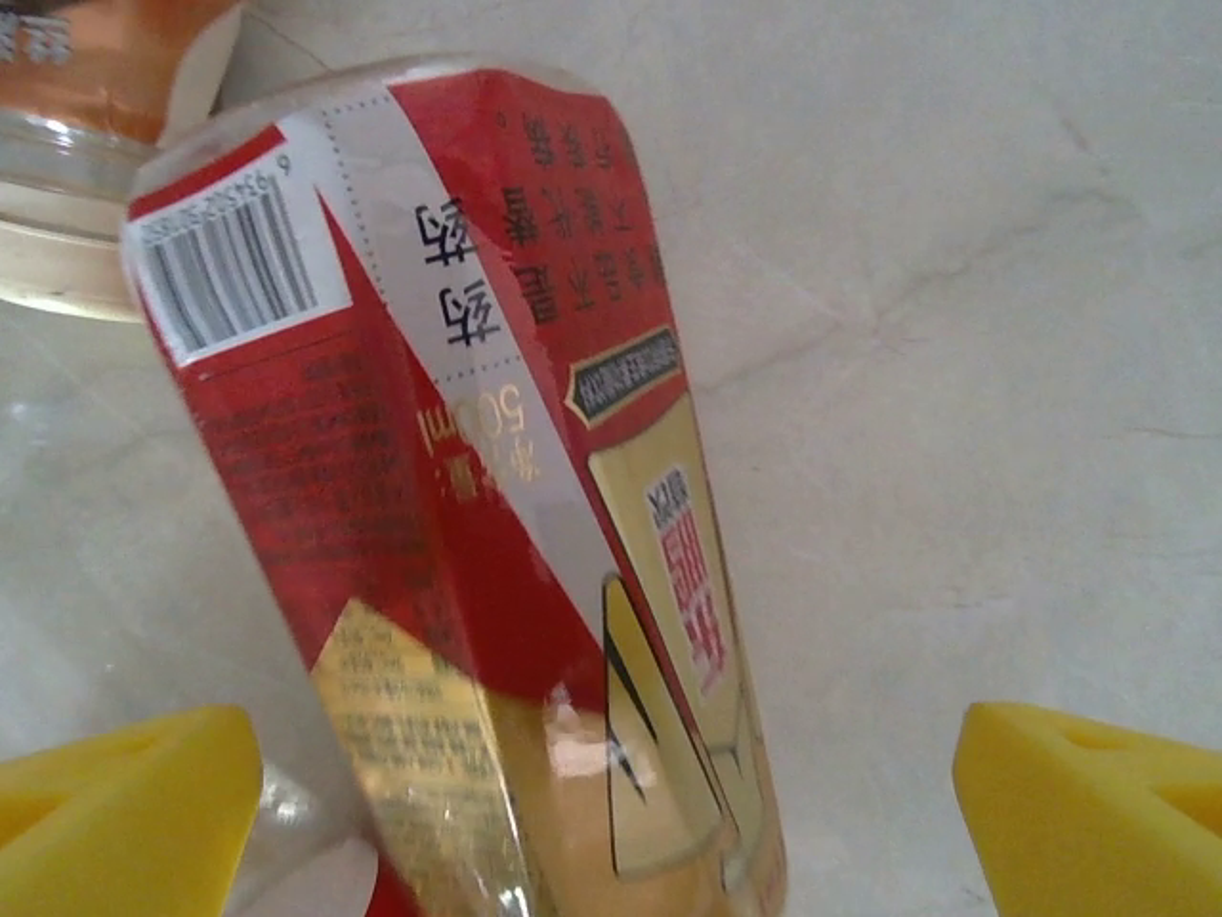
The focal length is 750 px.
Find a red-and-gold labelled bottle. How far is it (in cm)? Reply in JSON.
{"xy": [497, 514], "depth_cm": 8.9}
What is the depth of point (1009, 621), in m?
0.19
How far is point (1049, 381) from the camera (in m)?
0.18
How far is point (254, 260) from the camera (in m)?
0.09
